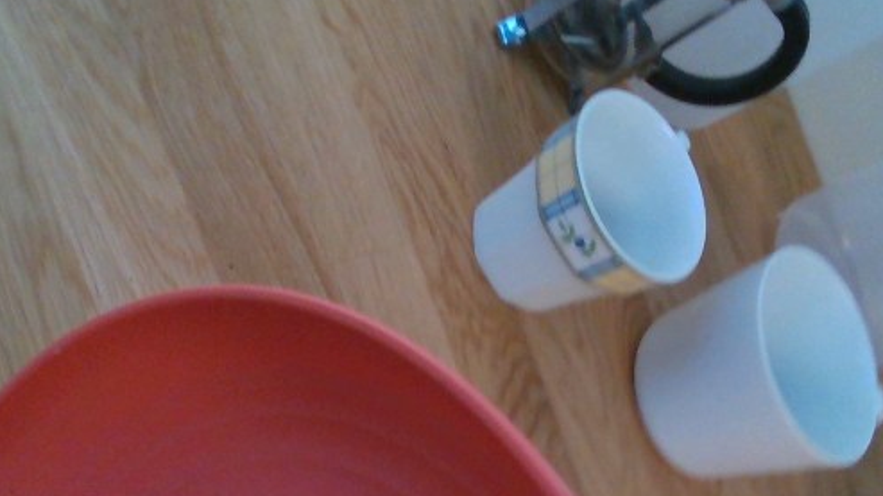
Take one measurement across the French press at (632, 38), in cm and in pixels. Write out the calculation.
Actual span ~ 15.5 cm
Edges: (498, 38), (806, 38)
Apparent span = 806 - 498 = 308 px
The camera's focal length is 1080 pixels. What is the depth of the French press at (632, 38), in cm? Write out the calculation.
Depth = focal length * actual span / apparent span = 1080 * 15.5 / 308 = 54.4 cm
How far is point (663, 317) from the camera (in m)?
0.564
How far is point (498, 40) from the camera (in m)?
0.559
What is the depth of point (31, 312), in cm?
35.7
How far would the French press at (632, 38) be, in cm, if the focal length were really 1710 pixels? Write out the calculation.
Depth = focal length * actual span / apparent span = 1710 * 15.5 / 308 = 86.1 cm
